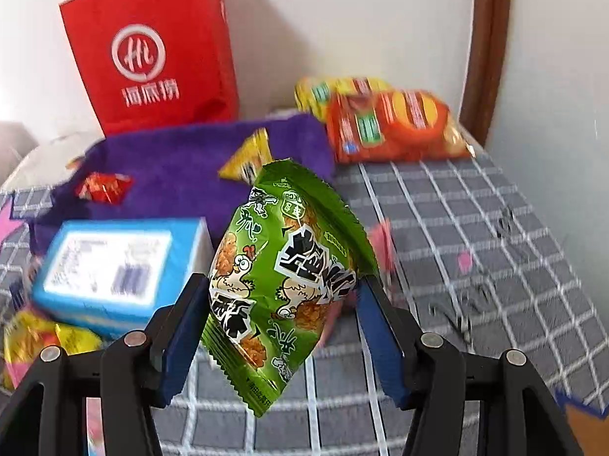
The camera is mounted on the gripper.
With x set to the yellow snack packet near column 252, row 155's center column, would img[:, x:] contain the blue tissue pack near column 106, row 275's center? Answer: no
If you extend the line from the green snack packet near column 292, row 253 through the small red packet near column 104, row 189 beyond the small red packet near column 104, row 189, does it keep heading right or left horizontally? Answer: left
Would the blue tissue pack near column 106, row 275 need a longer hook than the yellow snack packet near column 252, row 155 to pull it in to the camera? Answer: no
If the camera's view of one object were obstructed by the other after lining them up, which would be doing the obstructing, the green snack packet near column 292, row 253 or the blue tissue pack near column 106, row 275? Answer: the green snack packet
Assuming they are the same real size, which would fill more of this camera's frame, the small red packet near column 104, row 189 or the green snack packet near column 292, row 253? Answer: the green snack packet
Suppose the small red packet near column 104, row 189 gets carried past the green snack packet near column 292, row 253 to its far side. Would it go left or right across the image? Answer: right
